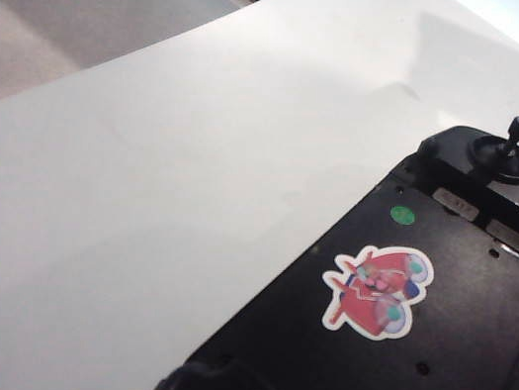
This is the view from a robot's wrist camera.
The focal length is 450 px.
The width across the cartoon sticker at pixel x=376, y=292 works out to 3.4 cm.
